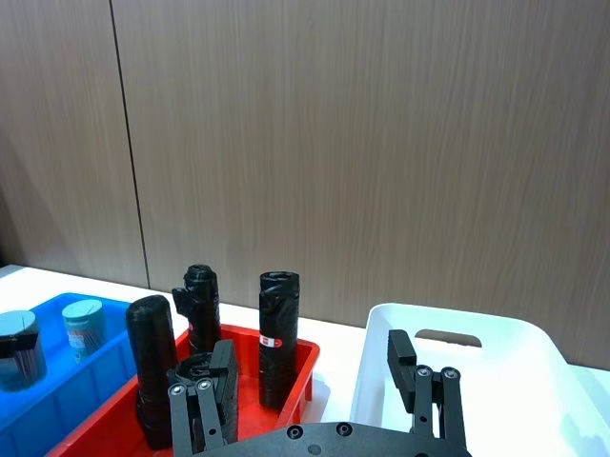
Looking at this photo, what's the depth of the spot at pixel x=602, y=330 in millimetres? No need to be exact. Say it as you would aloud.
Five hundred thirteen millimetres.
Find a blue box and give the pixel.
x=52, y=405
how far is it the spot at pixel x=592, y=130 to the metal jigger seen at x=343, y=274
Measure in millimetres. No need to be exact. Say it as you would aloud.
Metal jigger not found.
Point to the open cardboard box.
No open cardboard box visible.
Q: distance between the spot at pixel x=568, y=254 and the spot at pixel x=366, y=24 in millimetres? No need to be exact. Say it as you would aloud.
Four hundred seven millimetres.
